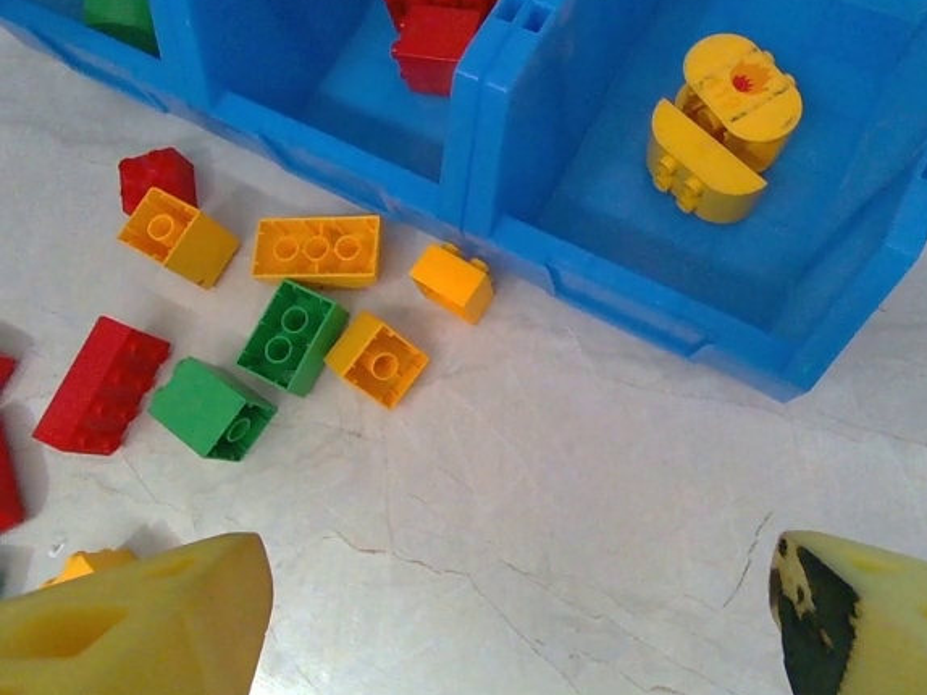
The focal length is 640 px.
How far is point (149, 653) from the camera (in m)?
0.065
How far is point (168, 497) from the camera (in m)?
0.310
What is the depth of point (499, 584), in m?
0.283
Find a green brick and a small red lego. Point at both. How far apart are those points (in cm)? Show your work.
Green brick: pixel (202, 406), depth ≈ 28.8 cm
Small red lego: pixel (94, 404), depth ≈ 29.8 cm
Gap across the image ≈ 5.7 cm
Depth gap = 29.8 − 28.8 = 1.0 cm
Total distance = √(gap across the image² + depth gap²) = √(5.7² + 1.0²) = 5.8 cm
